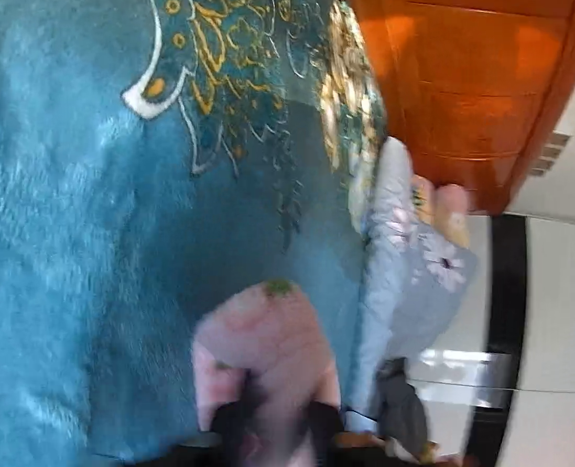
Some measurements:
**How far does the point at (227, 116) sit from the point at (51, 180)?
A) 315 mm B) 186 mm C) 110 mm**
C

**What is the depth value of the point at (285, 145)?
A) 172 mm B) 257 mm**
B

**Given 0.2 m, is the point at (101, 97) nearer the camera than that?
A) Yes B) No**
A

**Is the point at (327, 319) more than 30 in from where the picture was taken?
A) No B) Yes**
A

